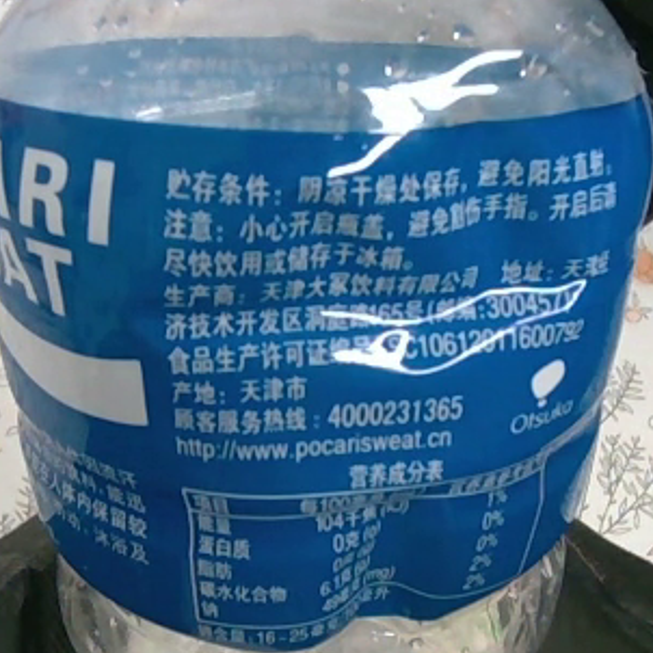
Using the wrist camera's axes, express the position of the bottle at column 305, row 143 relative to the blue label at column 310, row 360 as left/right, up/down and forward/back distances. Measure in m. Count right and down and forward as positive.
(+0.000, -0.014, -0.006)

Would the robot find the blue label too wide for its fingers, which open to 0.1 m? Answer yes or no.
no

